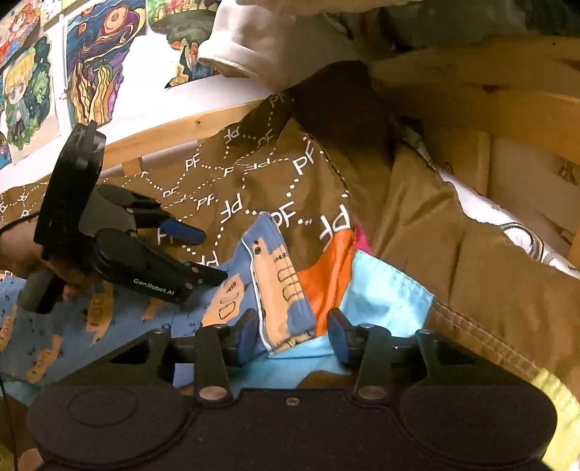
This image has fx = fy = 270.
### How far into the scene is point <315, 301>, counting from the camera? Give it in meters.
The distance from the camera to point <315, 301> is 0.174 metres.

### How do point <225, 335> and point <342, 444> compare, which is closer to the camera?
Of point <225, 335> and point <342, 444>, the one in front from the camera's view is point <342, 444>.

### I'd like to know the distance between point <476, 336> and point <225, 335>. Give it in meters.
Point <225, 335> lies at a distance from point <476, 336> of about 0.100 metres.

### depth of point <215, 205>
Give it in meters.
In camera coordinates, point <215, 205> has a depth of 0.318 metres.

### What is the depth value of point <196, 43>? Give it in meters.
The distance from the camera to point <196, 43> is 0.454 metres.

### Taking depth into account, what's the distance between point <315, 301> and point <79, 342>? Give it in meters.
A string stretched from point <315, 301> to point <79, 342> would measure 0.266 metres.

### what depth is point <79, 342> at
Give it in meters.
Point <79, 342> sits 0.218 metres from the camera.

